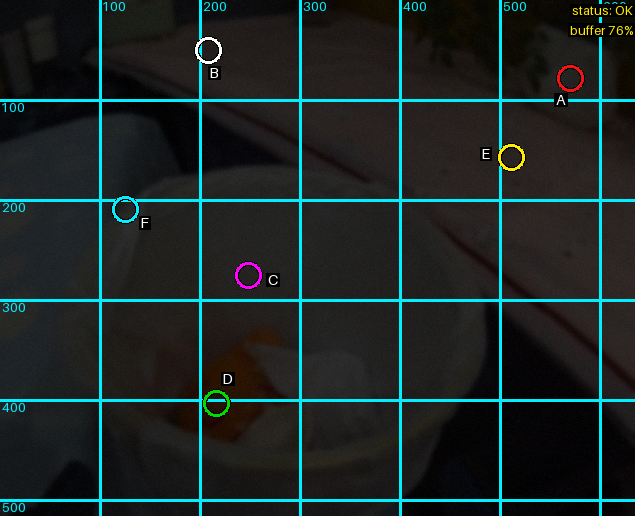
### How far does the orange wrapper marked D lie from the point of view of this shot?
32.9 cm

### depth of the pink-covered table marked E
39.2 cm

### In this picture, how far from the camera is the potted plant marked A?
48.6 cm

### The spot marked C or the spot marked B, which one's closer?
The spot marked C

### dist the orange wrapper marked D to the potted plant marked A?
60.0 cm

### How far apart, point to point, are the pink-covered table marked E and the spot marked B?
60.5 cm

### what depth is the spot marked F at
28.3 cm

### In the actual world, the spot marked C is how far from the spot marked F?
13.7 cm

